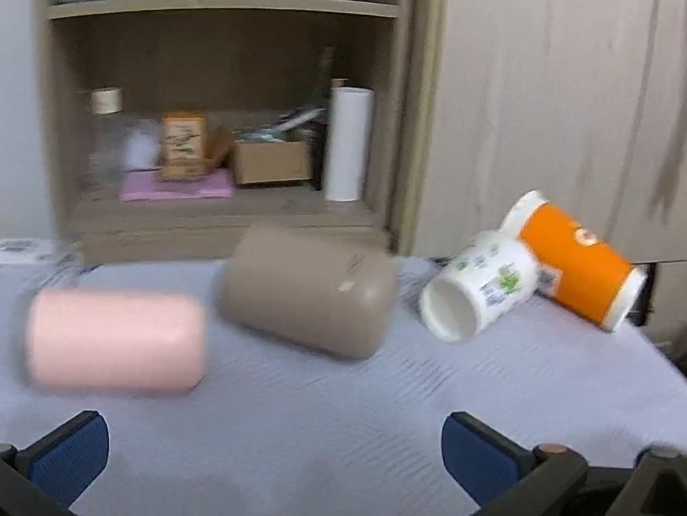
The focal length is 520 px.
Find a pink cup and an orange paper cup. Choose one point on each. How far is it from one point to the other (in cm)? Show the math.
Pink cup: at (115, 342), depth ≈ 28.7 cm
Orange paper cup: at (578, 269), depth ≈ 39.0 cm
Gap in the image plane ≈ 35.5 cm
Depth gap = 39.0 − 28.7 = 10.3 cm
Total distance = √(gap in the image plane² + depth gap²) = √(35.5² + 10.3²) = 37.0 cm
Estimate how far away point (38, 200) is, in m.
1.039
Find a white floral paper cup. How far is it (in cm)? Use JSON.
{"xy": [480, 285], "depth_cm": 35.0}
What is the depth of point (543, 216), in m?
0.417
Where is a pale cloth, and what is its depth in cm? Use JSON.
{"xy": [298, 435], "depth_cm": 29.2}
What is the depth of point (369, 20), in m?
0.695
